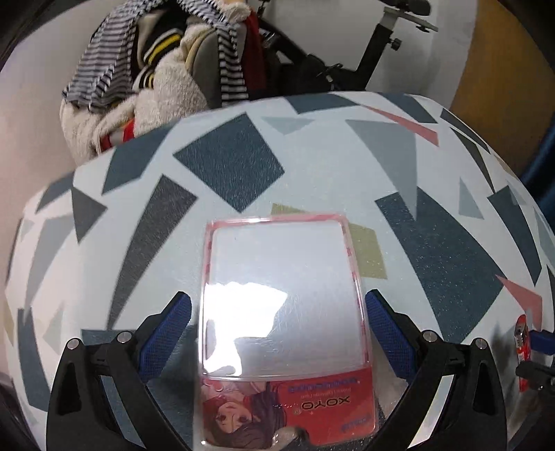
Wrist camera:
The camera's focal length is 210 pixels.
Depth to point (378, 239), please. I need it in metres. 0.147
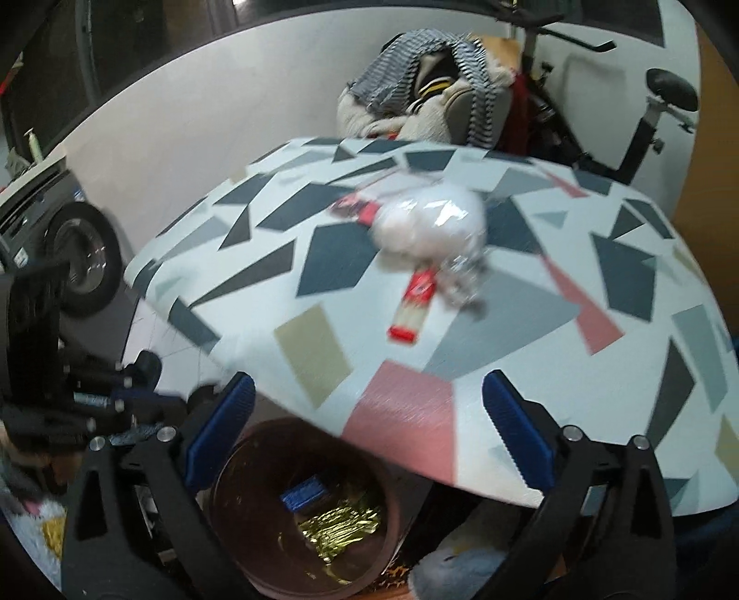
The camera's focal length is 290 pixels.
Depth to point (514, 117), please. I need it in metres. 0.719
